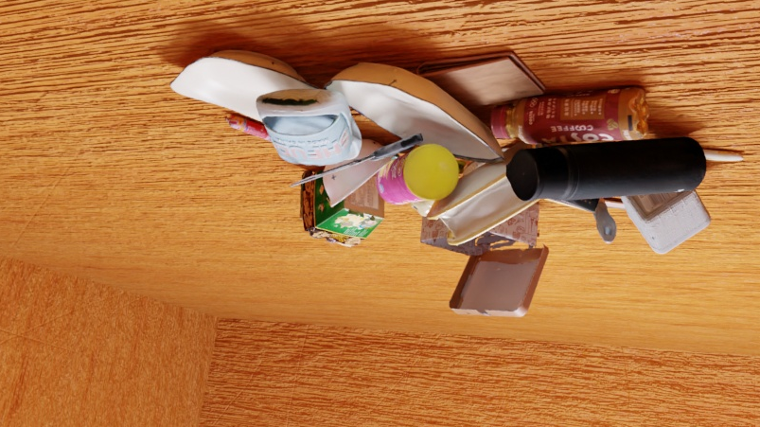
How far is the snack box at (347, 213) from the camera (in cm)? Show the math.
Opposite edges: (300, 211), (384, 211)
Physical size parallel to the image plane ≈ 13.5 cm
Apparent size = 384 − 300 = 84 px
Focal length ≈ 870 px
Distance from the camera = focal length × physical size ÷ apparent size = 870 × 13.5 ÷ 84 = 139.8 cm
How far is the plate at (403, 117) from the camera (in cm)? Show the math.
Opposite edges: (335, 75), (501, 158)
Physical size parallel to the image plane ≈ 22.2 cm
Apparent size = √((501 − 335)² + (158 − 75)²) = 186 px
Distance from the camera = focal length × physical size ÷ apparent size = 870 × 22.2 ÷ 186 = 103.8 cm
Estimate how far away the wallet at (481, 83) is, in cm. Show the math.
Opposite edges: (417, 69), (544, 91)
Physical size parallel to the image plane ≈ 14.4 cm
Apparent size = √((544 − 417)² + (91 − 69)²) = 129 px
Distance from the camera = focal length × physical size ÷ apparent size = 870 × 14.4 ÷ 129 = 97.1 cm
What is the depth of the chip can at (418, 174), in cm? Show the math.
Opposite edges: (376, 176), (459, 176)
Physical size parallel to the image plane ≈ 11.2 cm
Apparent size = 459 − 376 = 83 px
Distance from the camera = focal length × physical size ÷ apparent size = 870 × 11.2 ÷ 83 = 117.4 cm
